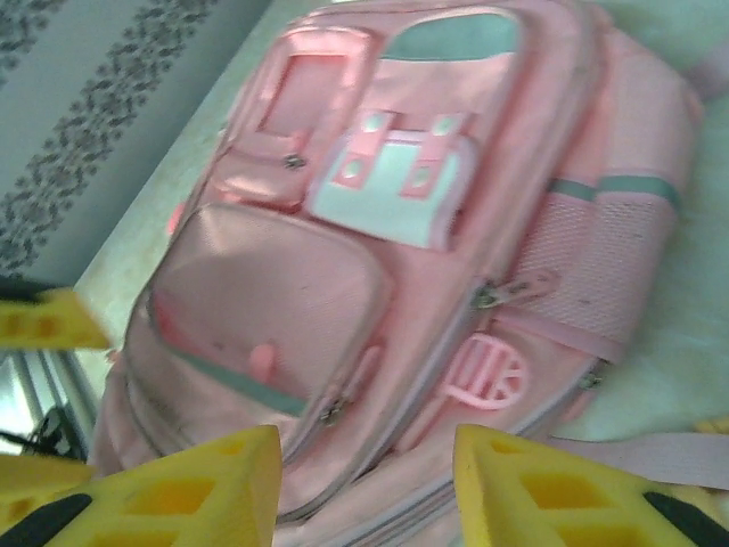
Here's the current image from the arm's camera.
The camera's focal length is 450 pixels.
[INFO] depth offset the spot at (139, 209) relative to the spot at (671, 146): 36.7 centimetres
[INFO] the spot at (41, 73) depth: 54.1 centimetres
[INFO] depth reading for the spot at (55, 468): 21.8 centimetres
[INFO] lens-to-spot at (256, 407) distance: 24.0 centimetres
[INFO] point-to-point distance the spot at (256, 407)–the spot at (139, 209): 44.6 centimetres
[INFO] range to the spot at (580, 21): 25.2 centimetres
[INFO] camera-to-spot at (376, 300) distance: 23.2 centimetres
